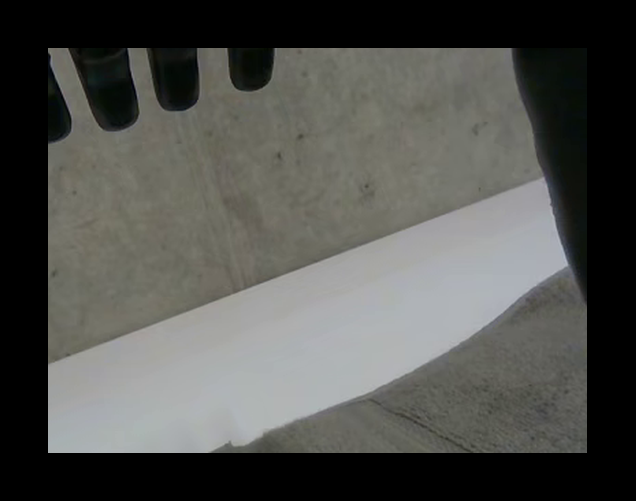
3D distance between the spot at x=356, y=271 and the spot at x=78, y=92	15.0 inches.
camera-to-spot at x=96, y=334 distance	24.9 inches.
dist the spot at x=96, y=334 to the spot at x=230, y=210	9.0 inches.
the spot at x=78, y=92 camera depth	23.5 inches.
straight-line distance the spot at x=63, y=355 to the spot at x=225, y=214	10.3 inches.
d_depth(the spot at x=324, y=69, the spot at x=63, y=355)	4.1 inches.
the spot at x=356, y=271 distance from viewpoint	25.5 inches.
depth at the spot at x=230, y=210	27.1 inches.
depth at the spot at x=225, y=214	27.0 inches.
